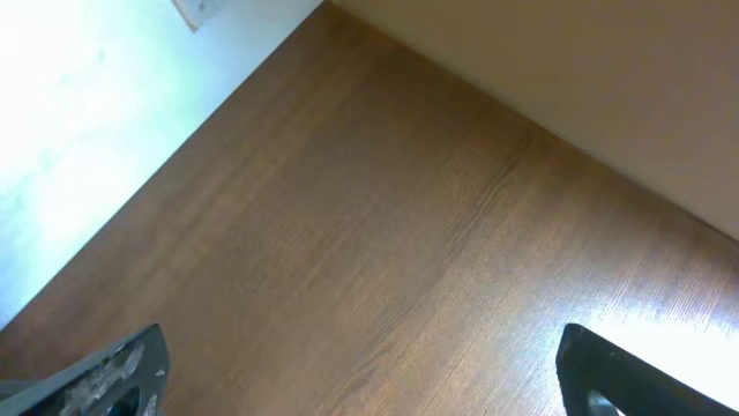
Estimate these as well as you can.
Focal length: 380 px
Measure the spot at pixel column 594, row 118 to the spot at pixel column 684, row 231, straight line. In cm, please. 19.6 centimetres.
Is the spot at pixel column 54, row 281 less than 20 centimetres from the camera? No.
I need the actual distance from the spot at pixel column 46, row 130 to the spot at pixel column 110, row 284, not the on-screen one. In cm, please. 22.0 centimetres.
